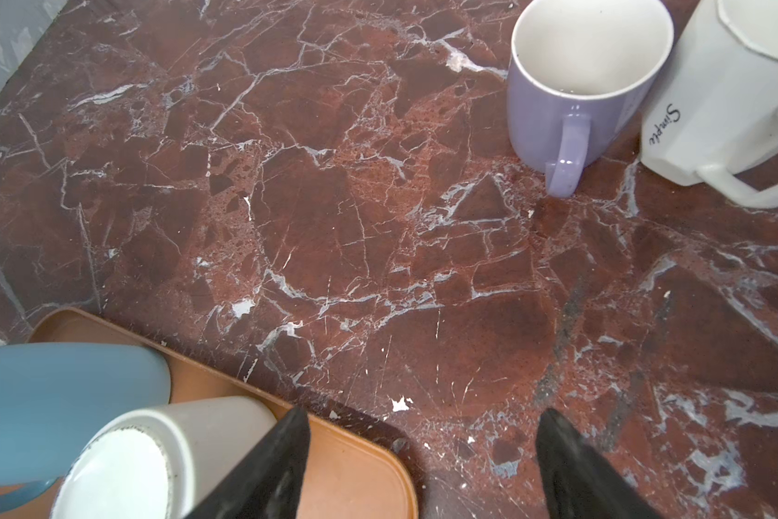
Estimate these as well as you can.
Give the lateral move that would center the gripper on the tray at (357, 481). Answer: 38 millimetres to the left
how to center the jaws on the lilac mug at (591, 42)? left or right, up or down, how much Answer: 127 millimetres to the right / 108 millimetres up
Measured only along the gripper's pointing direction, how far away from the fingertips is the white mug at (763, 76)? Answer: 90 millimetres
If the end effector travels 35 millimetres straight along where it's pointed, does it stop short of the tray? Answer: Yes
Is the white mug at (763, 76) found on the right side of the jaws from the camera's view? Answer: Yes
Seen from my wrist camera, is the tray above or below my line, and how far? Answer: 136 millimetres down
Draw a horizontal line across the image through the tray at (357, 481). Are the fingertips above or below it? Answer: Above
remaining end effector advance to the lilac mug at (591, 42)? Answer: 195 millimetres
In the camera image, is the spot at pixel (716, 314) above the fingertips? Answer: Yes
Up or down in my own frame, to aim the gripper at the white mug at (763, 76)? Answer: Up
